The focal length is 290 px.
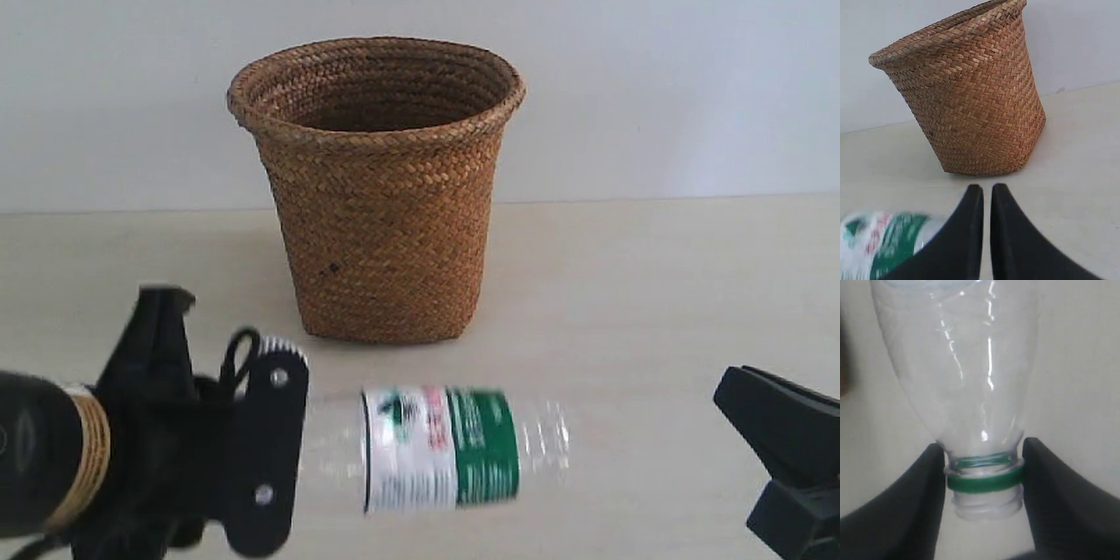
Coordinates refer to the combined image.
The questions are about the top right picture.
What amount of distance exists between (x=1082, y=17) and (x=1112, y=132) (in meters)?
0.224

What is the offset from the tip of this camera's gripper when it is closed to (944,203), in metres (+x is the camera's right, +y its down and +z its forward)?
(-0.060, 0.073, 0.342)

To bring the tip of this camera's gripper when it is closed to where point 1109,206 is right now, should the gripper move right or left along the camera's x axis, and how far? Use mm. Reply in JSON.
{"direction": "right", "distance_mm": 143}

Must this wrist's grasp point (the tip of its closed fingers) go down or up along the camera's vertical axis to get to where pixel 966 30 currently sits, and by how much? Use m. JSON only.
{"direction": "up", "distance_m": 0.157}

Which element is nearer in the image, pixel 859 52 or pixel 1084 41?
pixel 1084 41

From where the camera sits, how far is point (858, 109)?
95.3cm

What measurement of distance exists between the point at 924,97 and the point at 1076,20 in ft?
1.046

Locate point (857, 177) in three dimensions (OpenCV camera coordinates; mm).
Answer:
(-290, 87, 697)

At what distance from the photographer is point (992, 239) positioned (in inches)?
3.98

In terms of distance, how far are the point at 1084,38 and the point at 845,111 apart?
31.39 inches

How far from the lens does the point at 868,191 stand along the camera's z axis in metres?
0.609

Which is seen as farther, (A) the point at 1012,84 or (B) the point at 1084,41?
(B) the point at 1084,41

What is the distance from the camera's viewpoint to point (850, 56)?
81.4 centimetres

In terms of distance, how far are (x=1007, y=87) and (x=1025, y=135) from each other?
0.267ft

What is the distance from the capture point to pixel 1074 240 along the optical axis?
0.309 meters

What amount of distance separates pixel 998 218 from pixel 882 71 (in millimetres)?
795

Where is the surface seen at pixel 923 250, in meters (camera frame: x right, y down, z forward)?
(-0.013, 0.026, 0.070)

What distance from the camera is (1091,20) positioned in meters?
0.507

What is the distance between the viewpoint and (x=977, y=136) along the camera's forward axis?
41.9cm

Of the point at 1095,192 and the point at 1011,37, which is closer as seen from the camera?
the point at 1095,192

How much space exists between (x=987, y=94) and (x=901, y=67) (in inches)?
4.74

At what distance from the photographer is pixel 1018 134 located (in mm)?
425

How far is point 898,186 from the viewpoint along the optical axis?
57.1 centimetres

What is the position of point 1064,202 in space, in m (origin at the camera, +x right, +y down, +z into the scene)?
(0.105, 0.078, 0.359)

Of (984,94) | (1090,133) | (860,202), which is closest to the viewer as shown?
(984,94)

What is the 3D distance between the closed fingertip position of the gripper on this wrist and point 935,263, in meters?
0.057

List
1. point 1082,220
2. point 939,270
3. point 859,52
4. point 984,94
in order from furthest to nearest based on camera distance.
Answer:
point 859,52, point 984,94, point 1082,220, point 939,270
